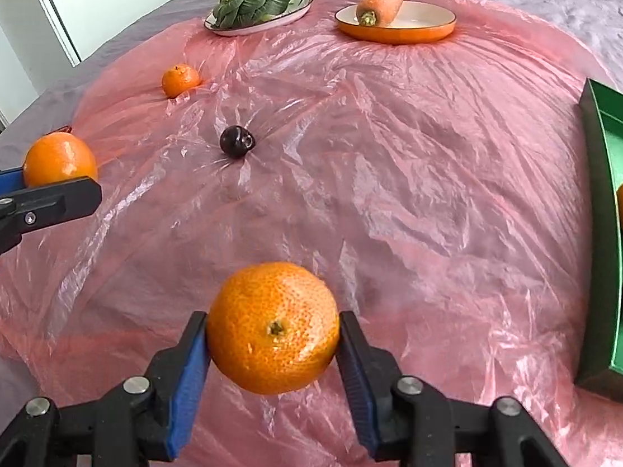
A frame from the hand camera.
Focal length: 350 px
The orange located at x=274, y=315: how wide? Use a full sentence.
Width-wise, the orange located at x=274, y=315 comes in at 1.6 in.
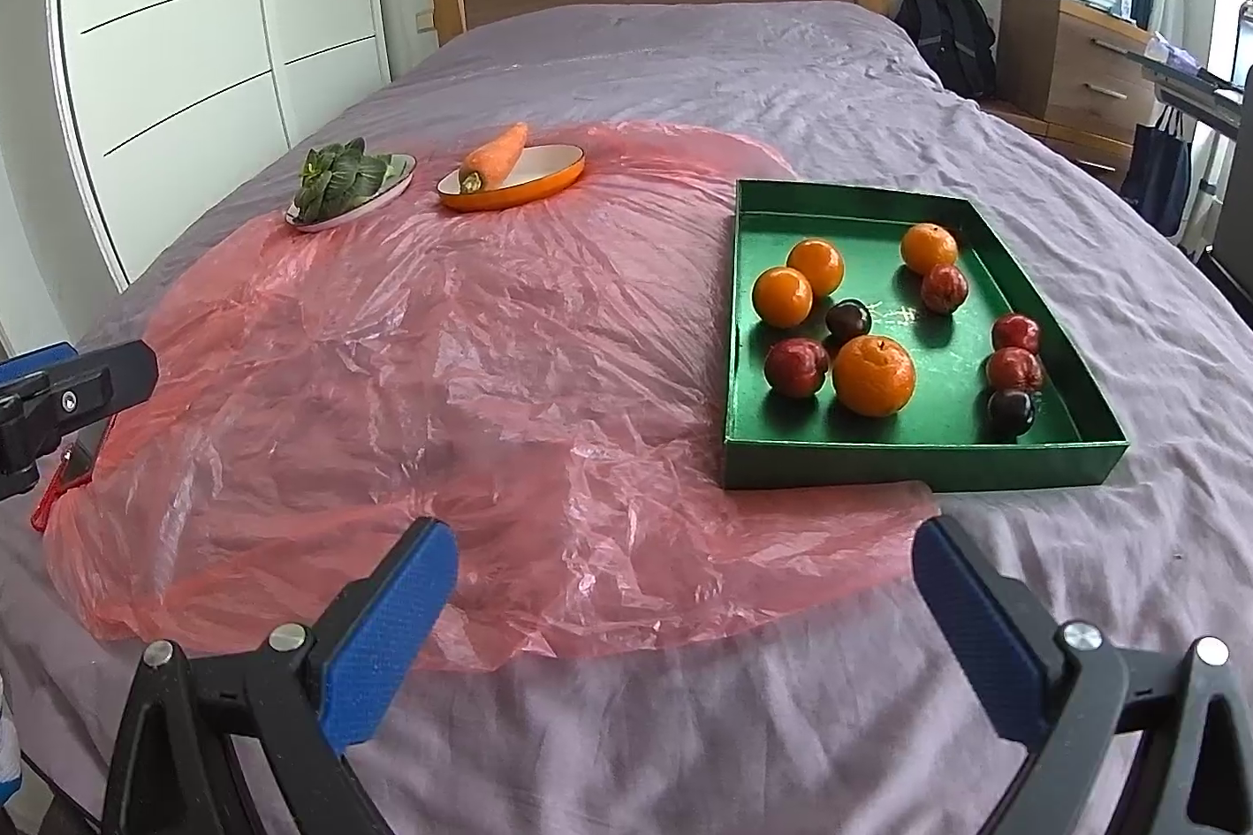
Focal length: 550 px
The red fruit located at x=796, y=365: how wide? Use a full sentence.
Width-wise, the red fruit located at x=796, y=365 comes in at 1.3 in.
